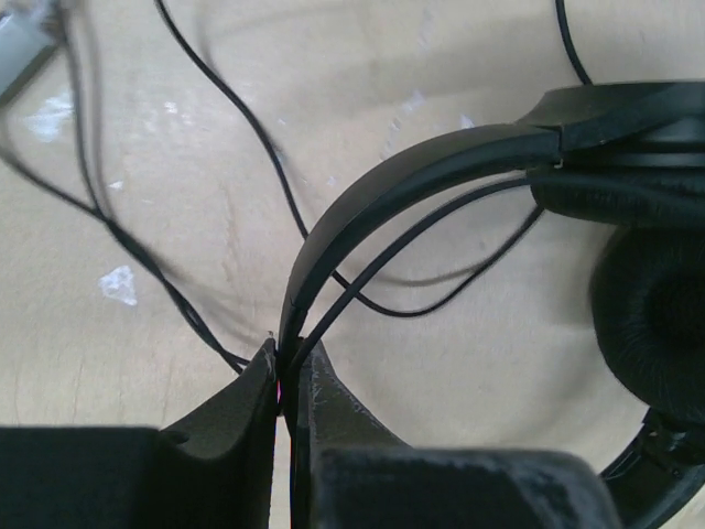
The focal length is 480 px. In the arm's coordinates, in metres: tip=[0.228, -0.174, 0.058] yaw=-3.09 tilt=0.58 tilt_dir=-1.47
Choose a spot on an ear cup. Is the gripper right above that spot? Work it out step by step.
Ear cup: at (687, 285)
Where the gripper would land: (307, 301)
Offset right in the image ≈ 0.120 m
Offset up in the image ≈ 0.021 m
Image right, in the arm's axes = (cos(yaw), sin(yaw)) = (cos(-3.09), sin(-3.09)) = (-0.999, -0.052)
Image up, in the arm's axes = (-sin(yaw), cos(yaw)) = (0.052, -0.999)
Move = offset right · image right + offset up · image up = 0.120 · (-0.999, -0.052) + 0.021 · (0.052, -0.999) = (-0.119, -0.027) m
Target = tip + move = (0.228, -0.174) + (-0.119, -0.027) = (0.109, -0.201) m
Distance to move = √((-0.119)² + (-0.027)²) = 0.122 m
Lined up (within 0.02 m)? 0.122 ≥ 0.02, so no
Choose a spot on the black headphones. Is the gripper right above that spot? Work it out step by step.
Black headphones: at (648, 157)
Where the gripper would land: (307, 301)
Offset right in the image ≈ 0.084 m
Offset up in the image ≈ 0.060 m
Image right, in the arm's axes = (cos(yaw), sin(yaw)) = (cos(-3.09), sin(-3.09)) = (-0.999, -0.052)
Image up, in the arm's axes = (-sin(yaw), cos(yaw)) = (0.052, -0.999)
Move = offset right · image right + offset up · image up = 0.084 · (-0.999, -0.052) + 0.060 · (0.052, -0.999) = (-0.081, -0.064) m
Target = tip + move = (0.228, -0.174) + (-0.081, -0.064) = (0.147, -0.238) m
Distance to move = √((-0.081)² + (-0.064)²) = 0.103 m
Lined up (within 0.02 m)? 0.103 ≥ 0.02, so no
